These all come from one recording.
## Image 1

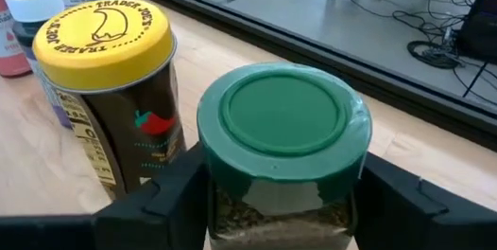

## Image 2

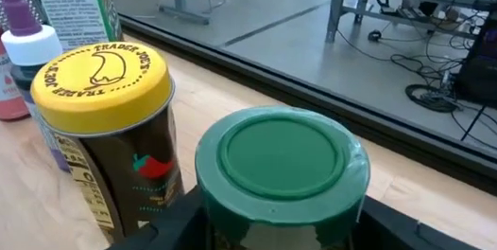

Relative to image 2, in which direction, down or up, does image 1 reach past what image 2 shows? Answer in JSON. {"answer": "down"}
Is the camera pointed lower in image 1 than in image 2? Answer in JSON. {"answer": "yes"}
